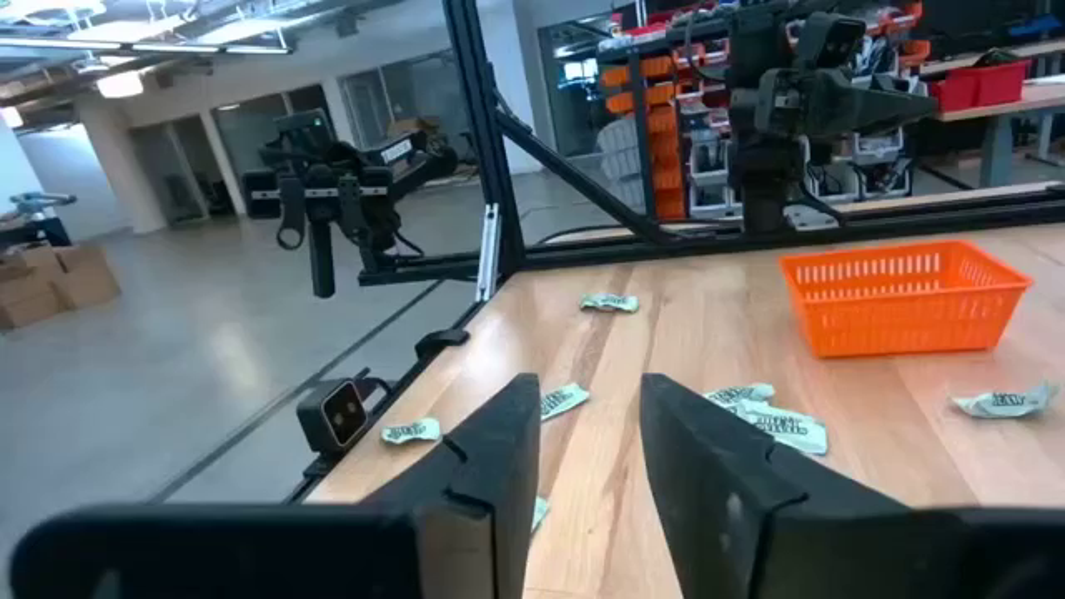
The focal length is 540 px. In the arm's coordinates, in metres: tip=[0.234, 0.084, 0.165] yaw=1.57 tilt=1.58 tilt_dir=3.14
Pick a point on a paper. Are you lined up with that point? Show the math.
Paper: pixel (992, 405)
Going straight down, the gripper lands: below the image
Gap right in the image ≈ 0.247 m
Gap up in the image ≈ 0.196 m
Image right, in the arm's axes = (cos(yaw), sin(yaw)) = (cos(1.57), sin(1.57)) = (0.001, 1.000)
Image up, in the arm's axes = (-sin(yaw), cos(yaw)) = (-1.000, 0.001)
Move = gap right × image right + gap up × image up = 0.247 × (0.001, 1.000) + 0.196 × (-1.000, 0.001) = (-0.196, 0.247) m
New position = tip + move = (0.234, 0.084) + (-0.196, 0.247) = (0.038, 0.331) m
Distance to move = √((-0.196)² + 0.247²) = 0.315 m
Lined up (within 0.02 m)? 0.315 ≥ 0.02, so no
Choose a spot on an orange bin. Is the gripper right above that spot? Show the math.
Orange bin: pixel (922, 297)
Going straight down, the gripper lands: below the image
Gap right in the image ≈ 0.249 m
Gap up in the image ≈ 0.269 m
Image right, in the arm's axes = (cos(yaw), sin(yaw)) = (cos(1.57), sin(1.57)) = (0.001, 1.000)
Image up, in the arm's axes = (-sin(yaw), cos(yaw)) = (-1.000, 0.001)
Move = gap right × image right + gap up × image up = 0.249 × (0.001, 1.000) + 0.269 × (-1.000, 0.001) = (-0.269, 0.249) m
New position = tip + move = (0.234, 0.084) + (-0.269, 0.249) = (-0.035, 0.333) m
Distance to move = √((-0.269)² + 0.249²) = 0.367 m
Lined up (within 0.02 m)? 0.367 ≥ 0.02, so no
